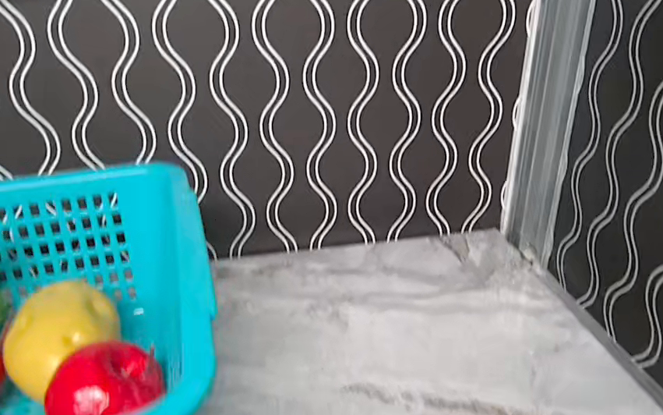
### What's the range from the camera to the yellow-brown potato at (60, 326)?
31.2 cm.

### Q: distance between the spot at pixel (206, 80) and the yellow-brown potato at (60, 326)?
23.8 cm.

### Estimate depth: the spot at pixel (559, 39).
48.5 cm.

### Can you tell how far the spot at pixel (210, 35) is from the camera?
45.7 cm.

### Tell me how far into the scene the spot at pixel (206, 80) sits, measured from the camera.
46.9 cm.

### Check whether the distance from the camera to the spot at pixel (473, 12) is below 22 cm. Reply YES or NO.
NO.

